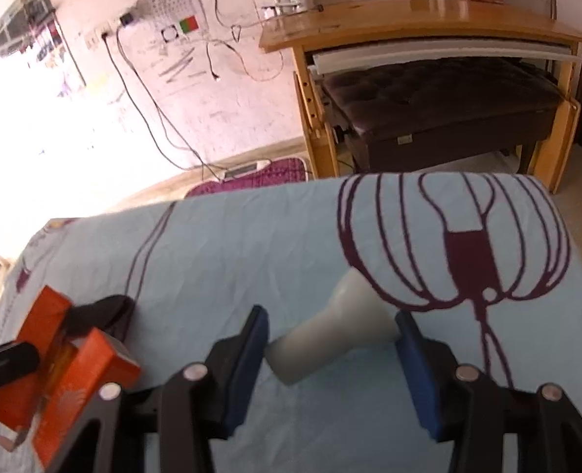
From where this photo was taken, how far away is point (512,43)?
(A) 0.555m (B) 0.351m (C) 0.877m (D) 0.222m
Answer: A
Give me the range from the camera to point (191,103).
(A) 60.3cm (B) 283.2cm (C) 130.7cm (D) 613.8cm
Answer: C
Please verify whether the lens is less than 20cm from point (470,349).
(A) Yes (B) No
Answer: A
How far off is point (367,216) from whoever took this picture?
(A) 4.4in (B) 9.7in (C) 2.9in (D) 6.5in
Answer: D
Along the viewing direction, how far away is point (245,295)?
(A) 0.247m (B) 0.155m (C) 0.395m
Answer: B
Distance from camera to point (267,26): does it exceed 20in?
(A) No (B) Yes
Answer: B
